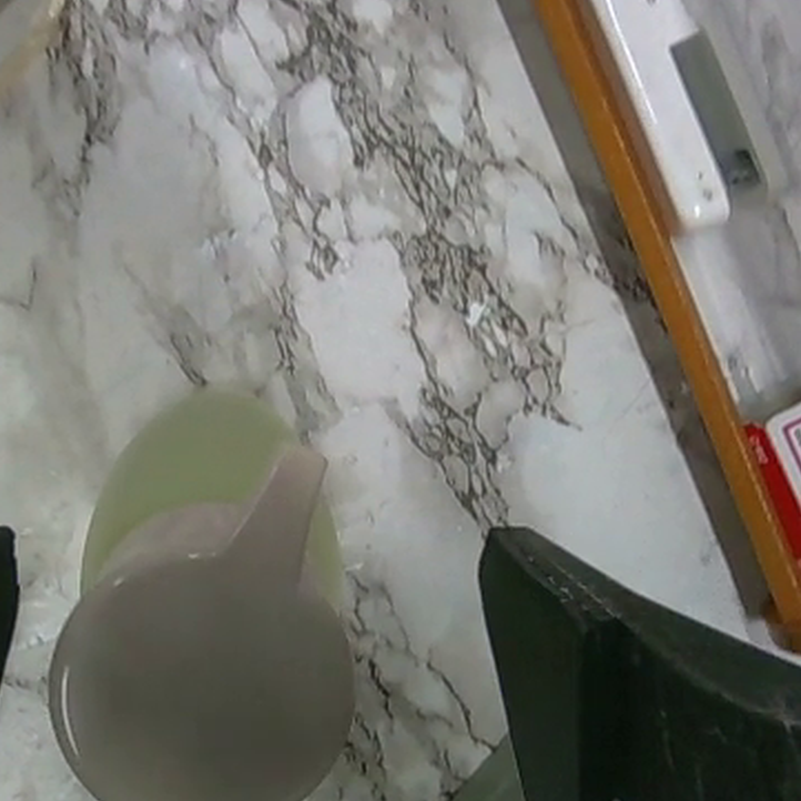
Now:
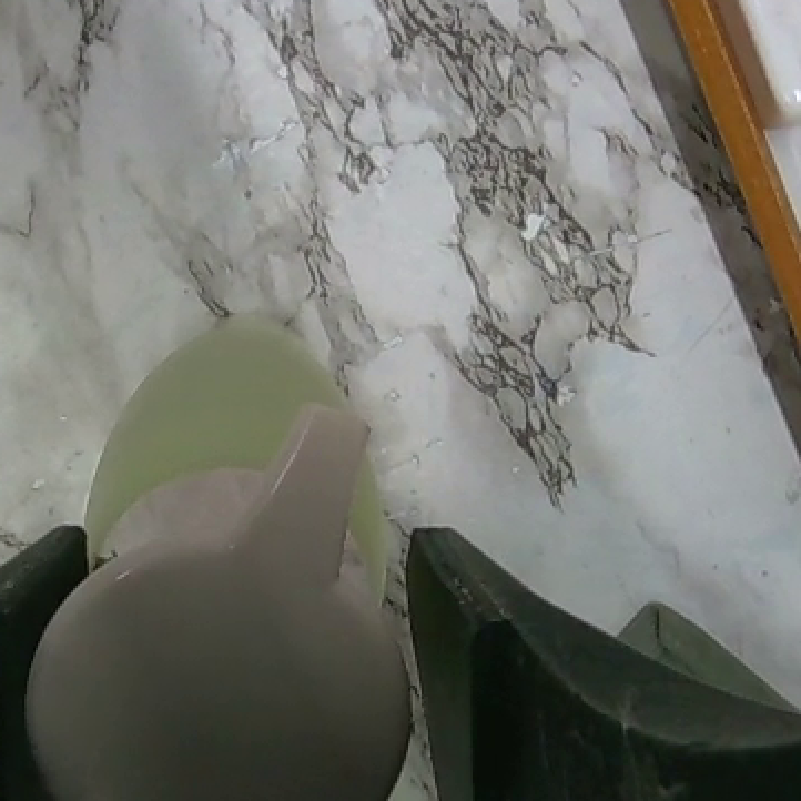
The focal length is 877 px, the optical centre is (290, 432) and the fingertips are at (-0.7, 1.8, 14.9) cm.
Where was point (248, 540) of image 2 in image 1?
[228, 546]
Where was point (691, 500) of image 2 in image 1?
[615, 559]
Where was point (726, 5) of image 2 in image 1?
[634, 132]
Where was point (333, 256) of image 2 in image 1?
[300, 334]
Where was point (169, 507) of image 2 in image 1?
[156, 529]
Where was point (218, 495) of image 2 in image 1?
[199, 520]
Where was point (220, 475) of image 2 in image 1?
[200, 508]
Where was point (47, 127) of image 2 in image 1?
[51, 214]
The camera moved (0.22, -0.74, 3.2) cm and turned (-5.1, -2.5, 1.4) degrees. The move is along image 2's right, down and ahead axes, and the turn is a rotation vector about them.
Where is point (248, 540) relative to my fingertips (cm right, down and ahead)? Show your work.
In image 1: (228, 546)
Lens distortion: small
With the camera's turn undone = (228, 546) rotated by (5.1, 2.5, -1.4) degrees = (269, 468)
Shift in y = 468 − 540 = -72 px
Pixels from centre = 468 − 432 = 36 px
Depth = (focal length × move down − pixels from centre × move ahead) / shift = (877 × (-0.74) − 36 × 3.2) / (-72) = (-648.98 − 115.2) / (-72) = -764.18 / (-72) = 10.6 cm
Right of the camera = (x − centre x) × depth / focal length = (248 − 290) × 10.6 / 877 = -0.5 cm
Down from the camera = (y − centre y) × depth / focal length = (540 − 432) × 10.6 / 877 = 1.3 cm
Offset = (right, down, depth) − fingertips = (-0.5, 1.3, 10.6) − (-0.7, 1.8, 14.9) = (0.2, -0.5, -4.3) cm
Would the fingertips close on that exact spot? no
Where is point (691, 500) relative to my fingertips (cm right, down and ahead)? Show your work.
In image 1: (615, 559)
Lens distortion: small
With the camera's turn undone = (615, 559) rotated by (5.1, 2.5, -1.4) degrees = (658, 473)
Shift in x = 658 − 691 = -33 px
Pixels from centre = 658 − 290 = 368 px
Depth = (focal length × move right − pixels from centre × move ahead) / shift = (877 × 0.22 − 368 × 3.2) / (-33) = (192.94 − 1177.6) / (-33) = -984.66 / (-33) = 29.8 cm
Right of the camera = (x − centre x) × depth / focal length = (691 − 290) × 29.8 / 877 = 13.6 cm
Down from the camera = (y − centre y) × depth / focal length = (500 − 432) × 29.8 / 877 = 2.3 cm
Offset = (right, down, depth) − fingertips = (13.6, 2.3, 29.8) − (-0.7, 1.8, 14.9) = (14.3, 0.5, 14.9) cm
Would the fingertips close on that exact spot? no
